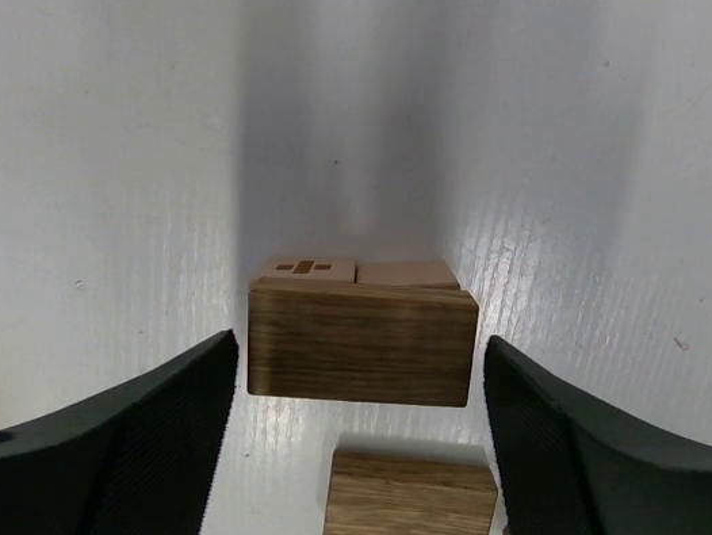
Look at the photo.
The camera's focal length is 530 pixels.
Comparing the spot at [83, 503] and the wood block tower near [360, 308], the more distant object is the wood block tower near [360, 308].
The camera sees the spot at [463, 504] at a depth of 181 millimetres.
The picture puts the dark brick near [360, 356] at a depth of 138 millimetres.
The depth of the spare brick near [410, 501] is 182 millimetres.
In the real scene, the wood block tower near [360, 308] and the spot at [401, 283] are separated by 18 millimetres, point to point.
Between the spot at [401, 283] and the tabletop near [110, 156], the nearer to the camera turns out to be the spot at [401, 283].
The z-distance from the camera to the spot at [199, 405] is 122 millimetres.
